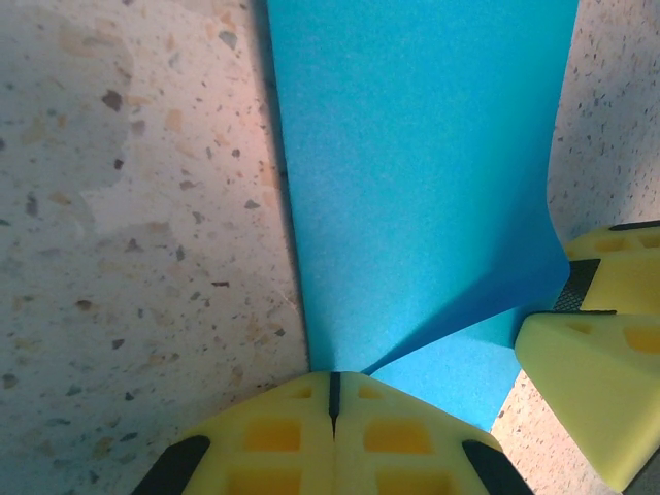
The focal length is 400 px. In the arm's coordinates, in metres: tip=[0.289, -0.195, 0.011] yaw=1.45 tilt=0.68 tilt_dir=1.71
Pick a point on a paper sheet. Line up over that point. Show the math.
Paper sheet: pixel (413, 155)
Going straight down, the gripper lands at: (328, 388)
Offset right in the picture ≈ 0.024 m
Offset up in the picture ≈ 0.053 m
Picture right, in the arm's axes = (cos(yaw), sin(yaw)) = (cos(1.45), sin(1.45)) = (0.121, 0.993)
Picture up, in the arm's axes = (-sin(yaw), cos(yaw)) = (-0.993, 0.121)
Move = offset right × picture right + offset up × picture up = 0.024 × (0.121, 0.993) + 0.053 × (-0.993, 0.121) = (-0.050, 0.030) m
Target = tip + move = (0.289, -0.195) + (-0.050, 0.030) = (0.239, -0.165) m
Distance to move = √((-0.050)² + 0.030²) = 0.058 m
Already lined up (within 0.02 m)? 0.058 ≥ 0.02, so no
